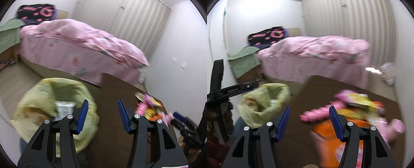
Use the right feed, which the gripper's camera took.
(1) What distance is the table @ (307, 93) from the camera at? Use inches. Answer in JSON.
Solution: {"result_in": 13.4}
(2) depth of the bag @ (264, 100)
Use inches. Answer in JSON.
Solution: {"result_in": 15.4}
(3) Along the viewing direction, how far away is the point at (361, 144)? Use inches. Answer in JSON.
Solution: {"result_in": 5.2}
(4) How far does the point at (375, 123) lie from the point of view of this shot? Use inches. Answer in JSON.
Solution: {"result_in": 6.8}
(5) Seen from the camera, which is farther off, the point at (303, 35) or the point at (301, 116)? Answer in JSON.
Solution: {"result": "point at (303, 35)"}
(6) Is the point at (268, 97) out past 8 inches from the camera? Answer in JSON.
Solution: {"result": true}
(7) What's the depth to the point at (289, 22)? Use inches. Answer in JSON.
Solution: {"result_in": 77.2}
